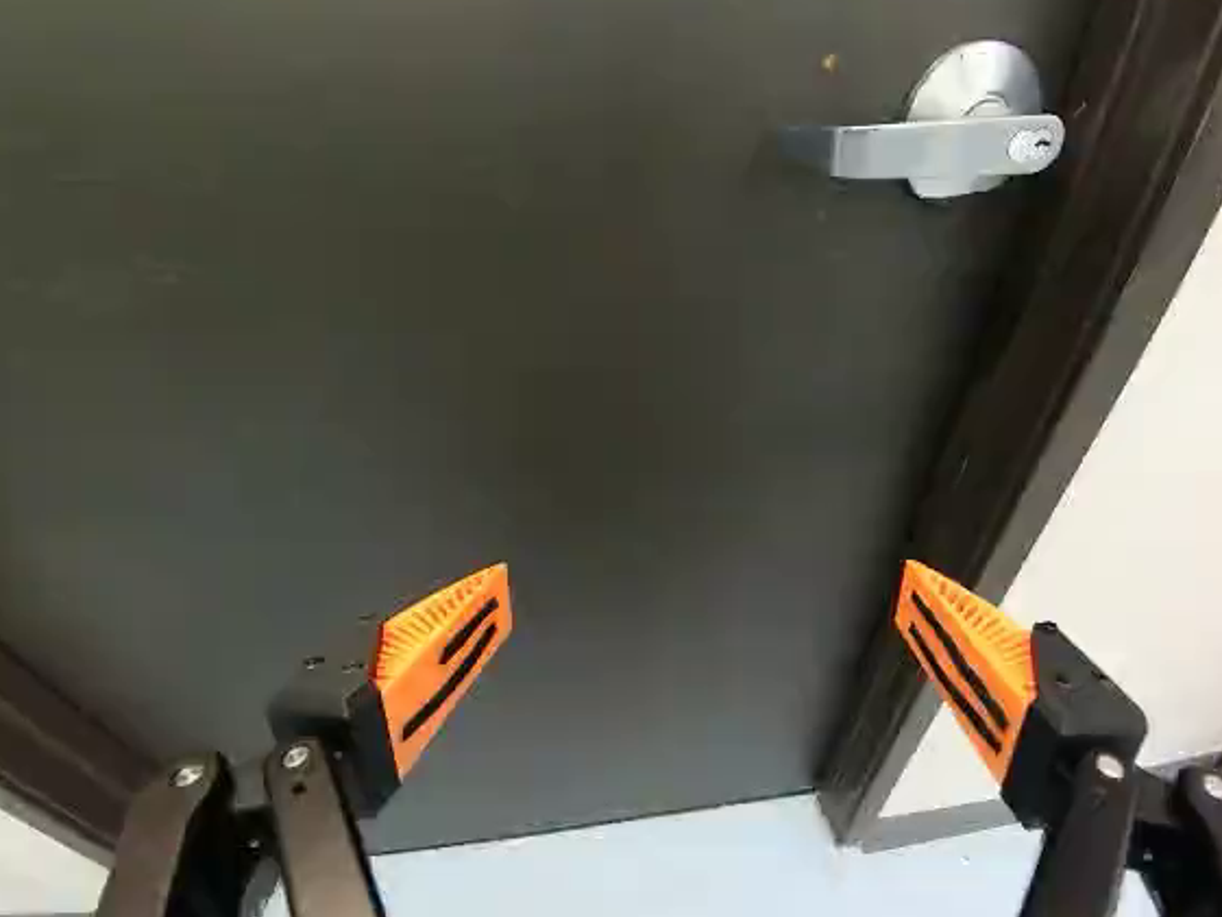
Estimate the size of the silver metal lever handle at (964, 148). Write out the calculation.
Real span ≈ 13.6 cm
Edge pixels: (794, 157), (1062, 144)
Apparent span = √((1062 - 794)² + (157 - 144)²) = 268 px
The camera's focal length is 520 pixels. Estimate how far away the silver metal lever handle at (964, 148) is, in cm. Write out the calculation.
Distance from the camera = focal length · real span / apparent span = 520 · 13.6 / 268 = 26.4 cm
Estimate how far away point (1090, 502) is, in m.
0.45
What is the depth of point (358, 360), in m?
0.36
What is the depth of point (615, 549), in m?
0.50
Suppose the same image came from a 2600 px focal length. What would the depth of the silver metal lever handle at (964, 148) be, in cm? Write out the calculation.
Distance from the camera = focal length · real span / apparent span = 2600 · 13.6 / 268 = 131.9 cm
